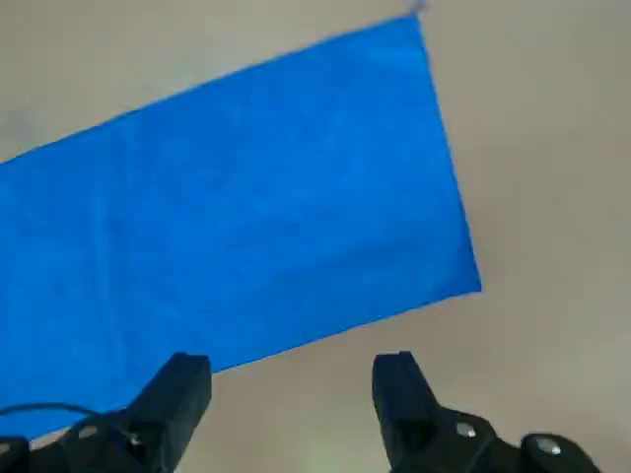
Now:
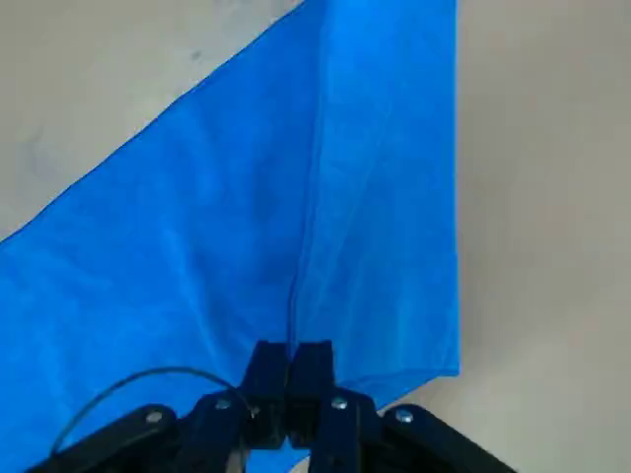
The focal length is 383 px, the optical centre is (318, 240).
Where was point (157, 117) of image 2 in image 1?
[109, 121]
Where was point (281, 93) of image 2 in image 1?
[196, 128]
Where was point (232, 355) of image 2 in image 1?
[119, 298]
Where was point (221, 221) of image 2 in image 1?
[135, 201]
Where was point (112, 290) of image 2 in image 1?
[45, 228]
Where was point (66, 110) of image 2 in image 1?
[49, 99]
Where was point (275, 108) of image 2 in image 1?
[190, 137]
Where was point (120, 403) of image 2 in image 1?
[26, 312]
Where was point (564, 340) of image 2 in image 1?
[365, 356]
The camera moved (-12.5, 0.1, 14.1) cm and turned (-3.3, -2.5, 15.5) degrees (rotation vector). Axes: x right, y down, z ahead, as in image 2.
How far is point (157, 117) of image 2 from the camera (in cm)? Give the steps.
Match in image 1: (109, 121)
Lens distortion: small
With the camera's turn undone = (109, 121) rotated by (3.3, 2.5, -15.5) degrees = (100, 158)
Parallax in x = 100 - 157 = -57 px
Pixels from centre = 100 - 318 = -218 px
Depth = (focal length * move right - pixels from centre * move ahead) / parallax = (383 * (-12.5) - (-218) * 14.1) / (-57) = (-4787.5 - (-3073.8)) / (-57) = -1713.7 / (-57) = 30.1 cm
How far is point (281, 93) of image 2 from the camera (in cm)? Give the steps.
Match in image 1: (196, 128)
Lens distortion: small
With the camera's turn undone = (196, 128) rotated by (3.3, 2.5, -15.5) degrees = (184, 141)
Parallax in x = 184 - 281 = -97 px
Pixels from centre = 184 - 318 = -134 px
Depth = (focal length * move right - pixels from centre * move ahead) / parallax = (383 * (-12.5) - (-134) * 14.1) / (-97) = (-4787.5 - (-1889.4)) / (-97) = -2898.1 / (-97) = 29.9 cm
